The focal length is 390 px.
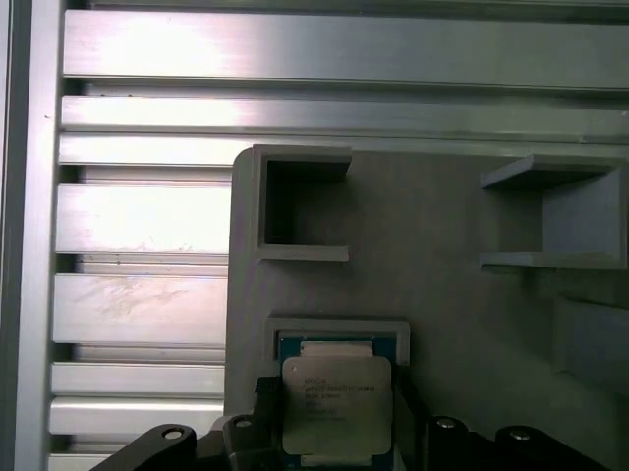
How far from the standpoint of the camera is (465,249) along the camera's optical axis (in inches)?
6.61

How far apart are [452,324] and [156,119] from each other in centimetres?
16.0

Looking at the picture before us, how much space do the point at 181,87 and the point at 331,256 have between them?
11.2 cm

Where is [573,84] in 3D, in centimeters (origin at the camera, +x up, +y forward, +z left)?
(7.1, 17.8, -12.0)

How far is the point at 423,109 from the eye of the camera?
17.7 centimetres

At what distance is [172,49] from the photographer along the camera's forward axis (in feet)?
0.577

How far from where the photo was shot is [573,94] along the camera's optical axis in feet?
0.586

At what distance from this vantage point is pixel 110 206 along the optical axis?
0.570 ft

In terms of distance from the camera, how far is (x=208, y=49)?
176mm

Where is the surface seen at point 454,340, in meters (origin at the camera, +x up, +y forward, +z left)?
(-0.043, 0.167, -0.061)

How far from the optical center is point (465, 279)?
0.168 meters

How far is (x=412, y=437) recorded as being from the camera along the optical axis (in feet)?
0.388

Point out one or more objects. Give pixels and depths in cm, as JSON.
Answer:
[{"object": "shallow square pocket", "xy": [393, 331], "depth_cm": 15.7}, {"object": "cpu", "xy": [337, 408], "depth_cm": 15.0}]

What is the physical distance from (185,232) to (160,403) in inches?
3.04

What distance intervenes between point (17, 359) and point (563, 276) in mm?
243
